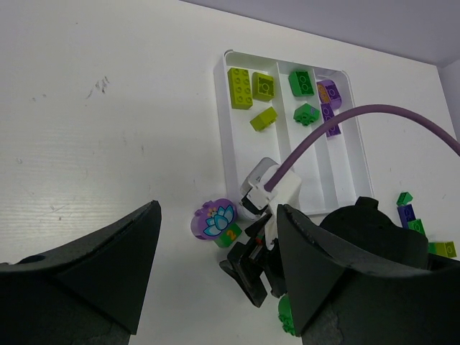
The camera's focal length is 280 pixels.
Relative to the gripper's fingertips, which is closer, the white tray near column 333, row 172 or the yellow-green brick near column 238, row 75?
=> the yellow-green brick
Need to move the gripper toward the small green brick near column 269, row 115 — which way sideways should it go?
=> right
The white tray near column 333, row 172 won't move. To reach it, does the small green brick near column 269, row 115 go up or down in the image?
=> down
